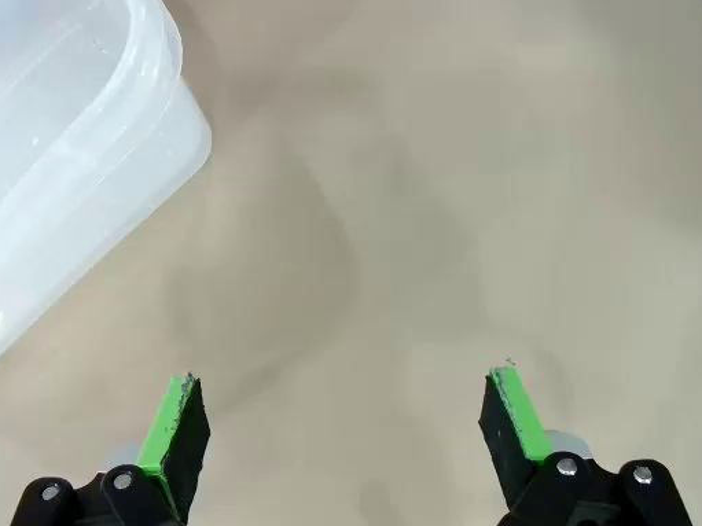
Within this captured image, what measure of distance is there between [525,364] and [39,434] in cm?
28.6

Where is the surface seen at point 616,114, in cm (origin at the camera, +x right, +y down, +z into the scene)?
(14.4, -8.2, 23.7)

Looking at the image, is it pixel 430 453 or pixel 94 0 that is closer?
pixel 430 453

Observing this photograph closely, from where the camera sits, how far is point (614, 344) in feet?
0.748

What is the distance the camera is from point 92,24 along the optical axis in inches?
10.32

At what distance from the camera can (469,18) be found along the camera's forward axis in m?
0.249

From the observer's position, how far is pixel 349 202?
24.7 centimetres

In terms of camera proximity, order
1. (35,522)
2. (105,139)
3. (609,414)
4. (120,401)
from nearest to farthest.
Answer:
(35,522) < (105,139) < (609,414) < (120,401)

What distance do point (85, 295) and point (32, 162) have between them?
9.4cm

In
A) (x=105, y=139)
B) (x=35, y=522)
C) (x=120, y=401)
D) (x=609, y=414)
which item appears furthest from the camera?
(x=120, y=401)

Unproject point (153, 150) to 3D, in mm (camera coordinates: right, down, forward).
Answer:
(-80, -47, 190)

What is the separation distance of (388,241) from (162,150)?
11.4 cm

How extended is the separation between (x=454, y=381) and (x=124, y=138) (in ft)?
0.593

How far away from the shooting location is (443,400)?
0.768 ft

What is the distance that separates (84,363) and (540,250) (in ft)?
0.839

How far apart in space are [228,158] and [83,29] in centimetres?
14.4

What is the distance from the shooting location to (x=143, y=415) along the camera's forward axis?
0.248 m

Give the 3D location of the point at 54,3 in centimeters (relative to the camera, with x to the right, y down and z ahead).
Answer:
(-19.4, -17.5, 25.6)

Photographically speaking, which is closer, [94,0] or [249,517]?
[249,517]

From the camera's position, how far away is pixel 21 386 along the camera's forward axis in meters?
0.257

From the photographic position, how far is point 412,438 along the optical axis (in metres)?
0.234

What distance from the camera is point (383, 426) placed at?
0.773 feet

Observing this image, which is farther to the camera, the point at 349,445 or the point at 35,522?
the point at 349,445
